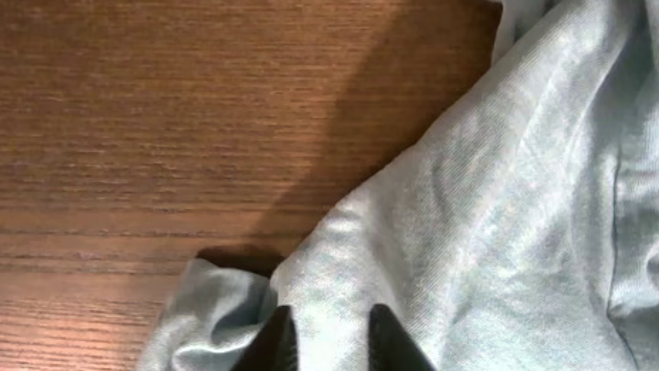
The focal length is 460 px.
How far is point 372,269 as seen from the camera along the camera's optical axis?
12.9 centimetres

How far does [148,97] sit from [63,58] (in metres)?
0.029

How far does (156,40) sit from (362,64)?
6.3cm

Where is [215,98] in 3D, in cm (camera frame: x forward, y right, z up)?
(13.8, -3.4, 2.6)

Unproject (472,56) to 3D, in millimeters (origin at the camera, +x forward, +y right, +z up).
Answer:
(133, 42, 38)

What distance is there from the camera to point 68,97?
141 millimetres

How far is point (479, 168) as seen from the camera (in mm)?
115

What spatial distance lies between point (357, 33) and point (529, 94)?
0.052 meters

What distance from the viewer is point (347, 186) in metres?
0.138

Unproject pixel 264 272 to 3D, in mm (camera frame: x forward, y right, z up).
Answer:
(142, -20, -26)

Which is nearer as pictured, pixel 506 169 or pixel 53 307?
pixel 506 169

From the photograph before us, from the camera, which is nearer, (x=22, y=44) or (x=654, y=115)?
(x=654, y=115)

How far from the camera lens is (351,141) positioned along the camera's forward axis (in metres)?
0.137

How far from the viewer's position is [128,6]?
13.7 centimetres

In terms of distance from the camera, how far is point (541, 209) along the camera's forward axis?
12.5 centimetres

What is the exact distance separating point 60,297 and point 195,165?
6.0 centimetres

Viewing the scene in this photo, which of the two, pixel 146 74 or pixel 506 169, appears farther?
pixel 146 74

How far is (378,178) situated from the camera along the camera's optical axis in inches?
5.05

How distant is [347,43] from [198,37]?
0.045 m

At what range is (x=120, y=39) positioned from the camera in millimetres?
138

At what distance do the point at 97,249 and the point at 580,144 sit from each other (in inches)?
5.67
